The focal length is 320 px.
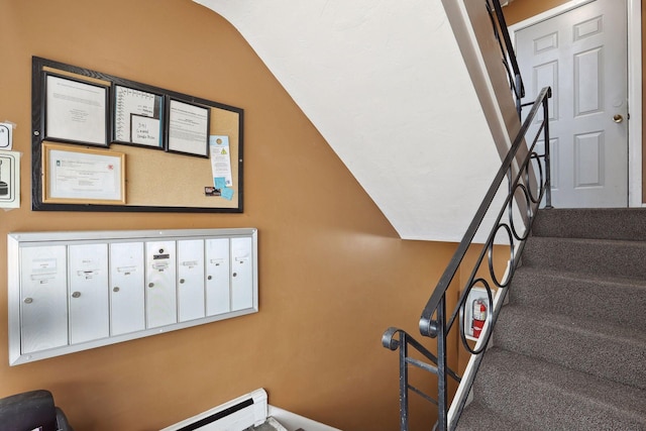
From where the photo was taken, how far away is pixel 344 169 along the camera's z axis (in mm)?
2160

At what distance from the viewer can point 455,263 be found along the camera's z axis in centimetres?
121

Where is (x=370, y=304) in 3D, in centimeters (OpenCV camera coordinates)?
(35, 64, 235)

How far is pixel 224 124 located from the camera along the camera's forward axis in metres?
1.57

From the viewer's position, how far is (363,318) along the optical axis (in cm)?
229

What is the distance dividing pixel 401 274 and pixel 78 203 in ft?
6.99

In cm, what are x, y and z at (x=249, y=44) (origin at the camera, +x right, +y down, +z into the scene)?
(-38, -88, 168)

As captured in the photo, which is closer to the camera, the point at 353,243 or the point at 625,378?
the point at 625,378

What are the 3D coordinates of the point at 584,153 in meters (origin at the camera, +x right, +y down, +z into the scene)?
(2.16, -0.51, 2.68)

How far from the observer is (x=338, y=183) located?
83.4 inches

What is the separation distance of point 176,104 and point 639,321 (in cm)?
219

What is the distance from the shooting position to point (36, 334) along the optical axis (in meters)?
1.08

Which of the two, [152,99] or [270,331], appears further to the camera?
[270,331]

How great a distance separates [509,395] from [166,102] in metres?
1.90

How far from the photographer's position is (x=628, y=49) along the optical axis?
96.3 inches

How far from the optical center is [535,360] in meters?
1.46

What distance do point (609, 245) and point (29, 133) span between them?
2.54 metres

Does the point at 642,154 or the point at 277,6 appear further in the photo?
the point at 642,154

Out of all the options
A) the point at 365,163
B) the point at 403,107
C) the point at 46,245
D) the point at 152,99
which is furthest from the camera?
the point at 365,163

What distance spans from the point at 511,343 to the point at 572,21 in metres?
2.78

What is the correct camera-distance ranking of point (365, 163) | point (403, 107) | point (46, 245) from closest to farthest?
point (46, 245) → point (403, 107) → point (365, 163)

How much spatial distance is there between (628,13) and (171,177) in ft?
11.2

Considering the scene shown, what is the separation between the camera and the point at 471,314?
123 inches
